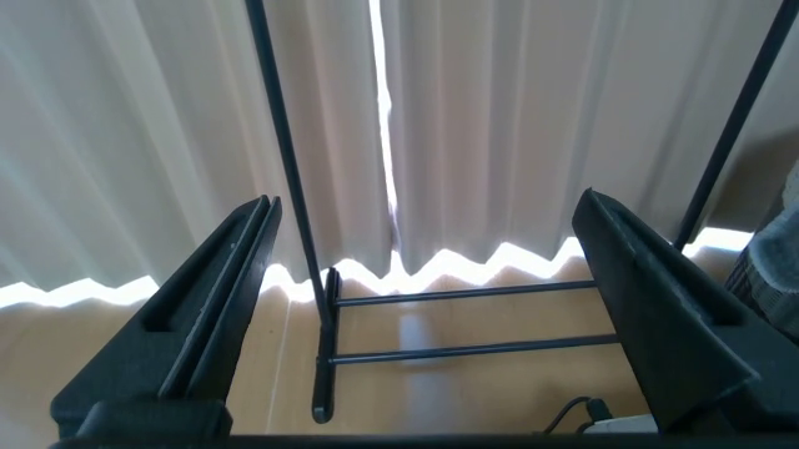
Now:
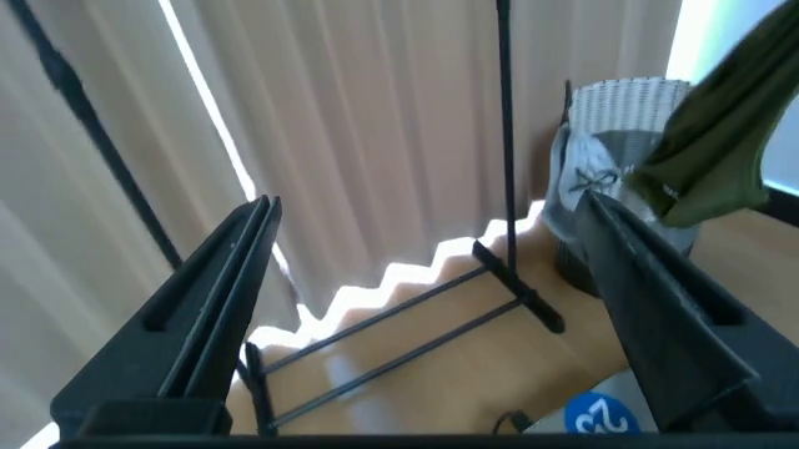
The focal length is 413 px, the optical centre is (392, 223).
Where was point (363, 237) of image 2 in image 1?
[488, 201]
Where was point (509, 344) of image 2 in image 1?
[621, 384]
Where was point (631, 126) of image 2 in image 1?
out of view
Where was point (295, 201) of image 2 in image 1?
[429, 136]
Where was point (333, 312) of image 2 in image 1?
[427, 272]
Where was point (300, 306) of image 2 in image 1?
[394, 253]
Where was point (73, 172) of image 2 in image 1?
[221, 36]
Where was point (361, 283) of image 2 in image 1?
[466, 253]
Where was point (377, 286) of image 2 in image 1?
[483, 261]
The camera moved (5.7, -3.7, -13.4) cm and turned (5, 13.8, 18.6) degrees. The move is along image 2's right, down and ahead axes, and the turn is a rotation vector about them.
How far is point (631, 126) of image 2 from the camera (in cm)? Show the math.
In image 1: out of view, so can't triangulate
Estimated depth ~ 118.0 cm
